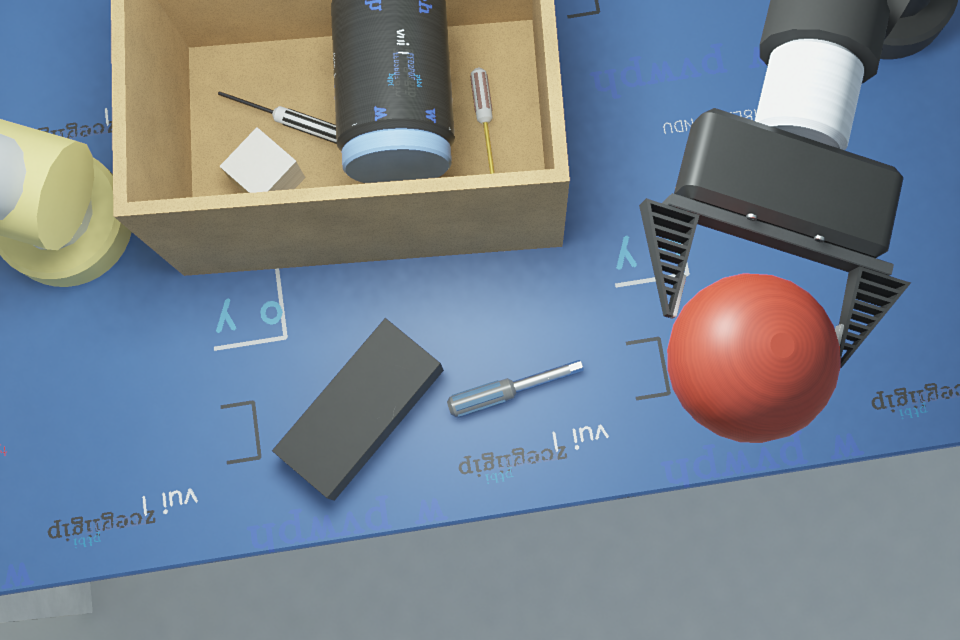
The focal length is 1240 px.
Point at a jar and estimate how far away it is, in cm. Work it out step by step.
Location: (392, 89)
Edges: (334, 92), (451, 87)
Apparent size = √((451 − 334)² + (92 − 87)²) = 117 px
Physical size ≈ 8.2 cm
Depth = focal length × physical size ÷ apparent size = 1240 × 8.2 ÷ 117 = 86.9 cm
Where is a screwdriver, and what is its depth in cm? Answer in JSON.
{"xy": [295, 120], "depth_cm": 98.5}
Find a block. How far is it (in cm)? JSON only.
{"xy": [262, 166], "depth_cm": 94.8}
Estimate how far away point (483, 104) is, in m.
0.98
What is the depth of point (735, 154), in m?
0.58
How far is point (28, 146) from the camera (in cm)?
84.6
